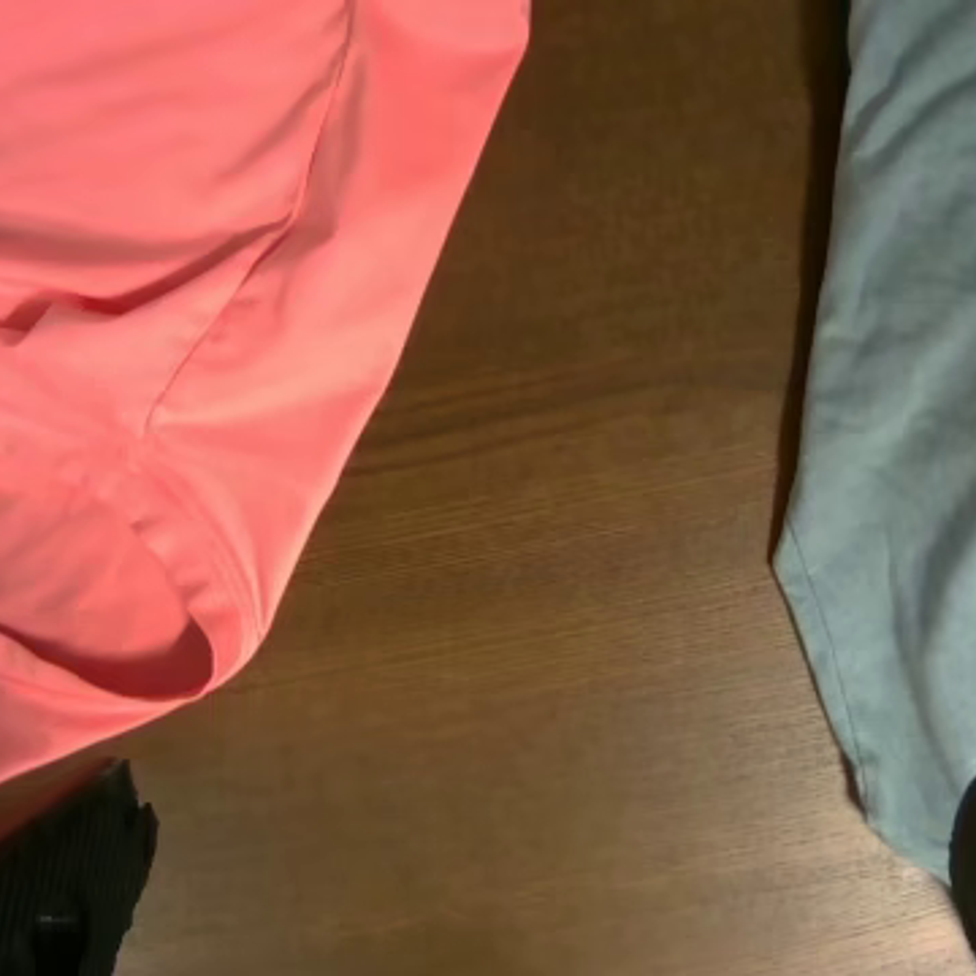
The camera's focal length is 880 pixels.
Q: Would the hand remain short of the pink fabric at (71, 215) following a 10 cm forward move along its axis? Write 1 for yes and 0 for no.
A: 1
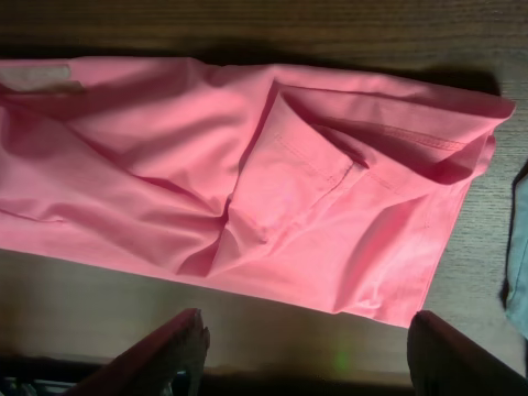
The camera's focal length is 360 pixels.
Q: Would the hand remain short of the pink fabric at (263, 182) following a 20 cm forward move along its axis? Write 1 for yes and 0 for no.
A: 0
